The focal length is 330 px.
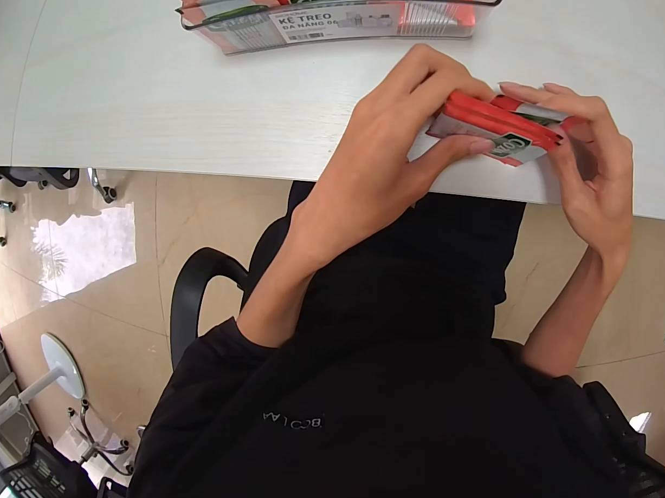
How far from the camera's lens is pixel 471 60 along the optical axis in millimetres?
209

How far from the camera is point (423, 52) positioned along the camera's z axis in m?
0.168

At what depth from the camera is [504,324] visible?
40.71 inches

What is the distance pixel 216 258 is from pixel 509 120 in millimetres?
480

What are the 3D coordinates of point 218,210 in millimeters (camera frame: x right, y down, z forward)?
(-380, -116, 1054)

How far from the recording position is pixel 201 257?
1.695 ft

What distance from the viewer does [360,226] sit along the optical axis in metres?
0.208

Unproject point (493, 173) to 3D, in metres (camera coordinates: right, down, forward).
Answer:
(0.121, -0.057, 0.227)

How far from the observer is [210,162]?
244mm

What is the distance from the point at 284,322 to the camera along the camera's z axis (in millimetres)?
316

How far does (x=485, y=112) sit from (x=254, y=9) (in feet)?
0.511

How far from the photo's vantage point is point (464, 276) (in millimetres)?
458

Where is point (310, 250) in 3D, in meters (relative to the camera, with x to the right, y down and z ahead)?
(-0.015, 0.001, 0.227)

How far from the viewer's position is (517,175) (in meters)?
0.226

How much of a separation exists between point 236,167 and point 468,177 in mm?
177
